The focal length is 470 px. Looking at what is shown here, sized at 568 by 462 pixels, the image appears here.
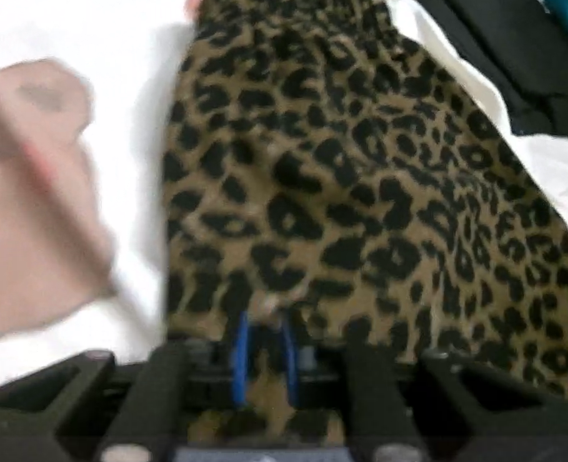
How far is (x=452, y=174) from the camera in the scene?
288 mm

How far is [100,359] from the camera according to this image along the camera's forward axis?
9.2 centimetres

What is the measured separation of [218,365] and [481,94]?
354 millimetres

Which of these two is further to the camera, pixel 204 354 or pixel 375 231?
pixel 375 231

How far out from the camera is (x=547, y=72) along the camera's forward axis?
16.11 inches

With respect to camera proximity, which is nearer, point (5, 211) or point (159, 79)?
point (5, 211)

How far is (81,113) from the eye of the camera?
0.818 ft

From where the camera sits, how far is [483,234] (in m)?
0.283

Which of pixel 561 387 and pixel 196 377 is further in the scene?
pixel 561 387

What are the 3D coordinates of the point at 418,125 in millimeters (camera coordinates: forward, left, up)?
(298, -90, 69)

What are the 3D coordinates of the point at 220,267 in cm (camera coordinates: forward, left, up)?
(21.3, 2.9, -1.7)

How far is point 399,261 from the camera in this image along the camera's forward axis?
9.17 inches

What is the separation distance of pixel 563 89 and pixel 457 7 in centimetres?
13.9

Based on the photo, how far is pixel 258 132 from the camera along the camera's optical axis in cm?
24.6

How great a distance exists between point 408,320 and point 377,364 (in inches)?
5.04

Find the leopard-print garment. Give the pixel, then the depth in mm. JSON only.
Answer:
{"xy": [330, 178], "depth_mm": 238}

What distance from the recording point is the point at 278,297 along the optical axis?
0.211 meters

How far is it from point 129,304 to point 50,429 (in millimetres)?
148
